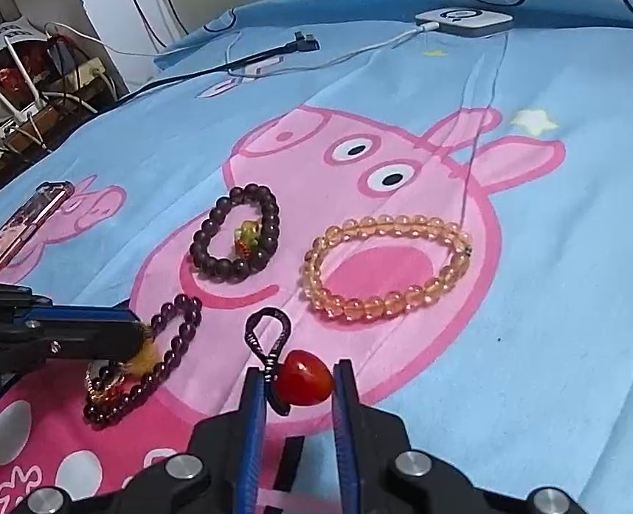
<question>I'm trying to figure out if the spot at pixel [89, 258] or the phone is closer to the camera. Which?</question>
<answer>the spot at pixel [89, 258]</answer>
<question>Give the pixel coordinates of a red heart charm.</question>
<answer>[304, 378]</answer>
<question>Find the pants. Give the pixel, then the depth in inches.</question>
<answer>not found</answer>
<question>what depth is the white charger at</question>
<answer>roughly 14.0 inches</answer>
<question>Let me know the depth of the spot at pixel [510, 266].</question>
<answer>roughly 6.3 inches</answer>
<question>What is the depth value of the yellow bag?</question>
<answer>no yellow bag in this image</answer>
